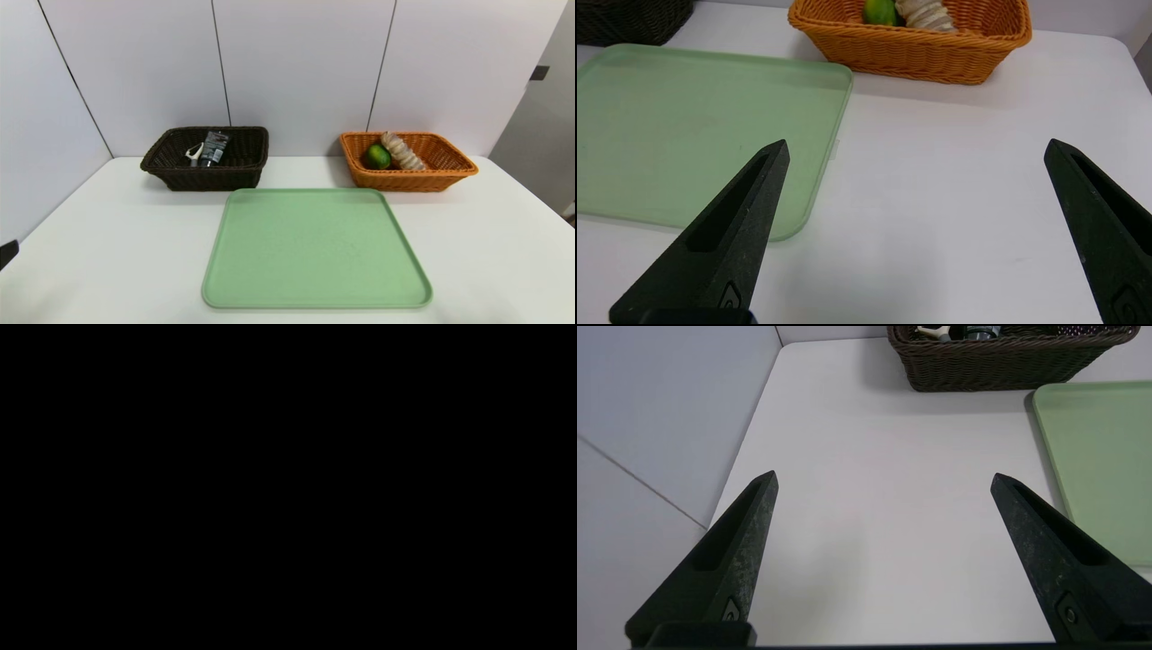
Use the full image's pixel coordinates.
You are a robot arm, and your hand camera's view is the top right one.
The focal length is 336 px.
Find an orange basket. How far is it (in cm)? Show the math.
Location: (914, 48)
Endpoints: (800, 31), (1031, 31)
Size in the image = 1031 - 800 = 231 px
Physical size: about 26.7 cm
Depth = focal length * physical size / size in the image = 336 * 26.7 / 231 = 38.8 cm
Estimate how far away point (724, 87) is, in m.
0.450
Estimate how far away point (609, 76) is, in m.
0.461
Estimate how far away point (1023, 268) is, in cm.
30.1
